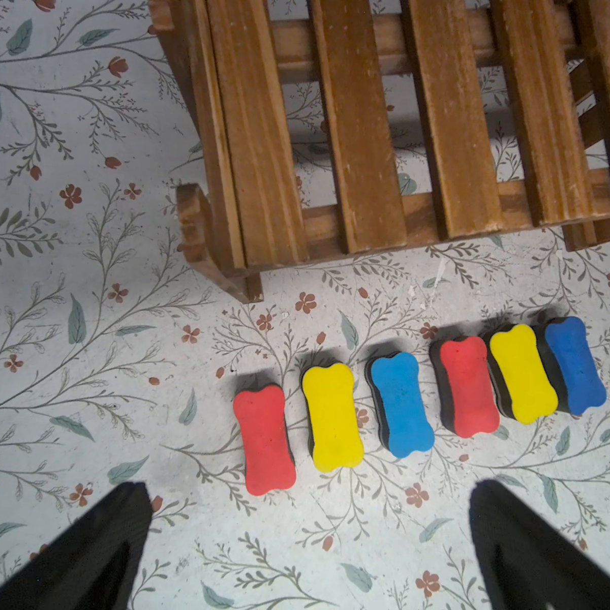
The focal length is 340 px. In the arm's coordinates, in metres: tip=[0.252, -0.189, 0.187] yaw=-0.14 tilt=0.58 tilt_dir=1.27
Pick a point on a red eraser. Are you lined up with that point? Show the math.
Red eraser: at (258, 407)
Spot straight below the gripper: (282, 404)
Error right in the image ~ -0.016 m
Error up in the image ~ -0.002 m
Image right, in the arm's axes = (cos(yaw), sin(yaw)) = (cos(-0.14), sin(-0.14)) = (0.990, -0.140)
Image up, in the arm's axes = (-sin(yaw), cos(yaw)) = (0.140, 0.990)
Move = error right * image right + error up * image up = -0.016 * (0.990, -0.140) + (-0.002) * (0.140, 0.990) = (-0.016, 0.000) m
New position = tip + move = (0.252, -0.189) + (-0.016, 0.000) = (0.236, -0.189) m
Distance to move = sqrt((-0.016)**2 + 0.000**2) = 0.016 m
Lined up (within 0.02 m)? 0.016 < 0.02, so yes
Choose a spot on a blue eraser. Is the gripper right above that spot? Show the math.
Blue eraser: at (404, 426)
Spot straight below the gripper: (282, 404)
Error right in the image ~ 0.090 m
Error up in the image ~ -0.018 m
Image right, in the arm's axes = (cos(yaw), sin(yaw)) = (cos(-0.14), sin(-0.14)) = (0.990, -0.140)
Image up, in the arm's axes = (-sin(yaw), cos(yaw)) = (0.140, 0.990)
Move = error right * image right + error up * image up = 0.090 * (0.990, -0.140) + (-0.018) * (0.140, 0.990) = (0.087, -0.030) m
New position = tip + move = (0.252, -0.189) + (0.087, -0.030) = (0.339, -0.219) m
Distance to move = sqrt(0.087**2 + (-0.030)**2) = 0.092 m
Lined up (within 0.02 m)? 0.092 >= 0.02, so no
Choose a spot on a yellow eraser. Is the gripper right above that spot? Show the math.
Yellow eraser: at (336, 448)
Spot straight below the gripper: (282, 404)
Error right in the image ~ 0.040 m
Error up in the image ~ -0.030 m
Image right, in the arm's axes = (cos(yaw), sin(yaw)) = (cos(-0.14), sin(-0.14)) = (0.990, -0.140)
Image up, in the arm's axes = (-sin(yaw), cos(yaw)) = (0.140, 0.990)
Move = error right * image right + error up * image up = 0.040 * (0.990, -0.140) + (-0.030) * (0.140, 0.990) = (0.035, -0.035) m
New position = tip + move = (0.252, -0.189) + (0.035, -0.035) = (0.287, -0.224) m
Distance to move = sqrt(0.035**2 + (-0.035)**2) = 0.049 m
Lined up (within 0.02 m)? 0.049 >= 0.02, so no
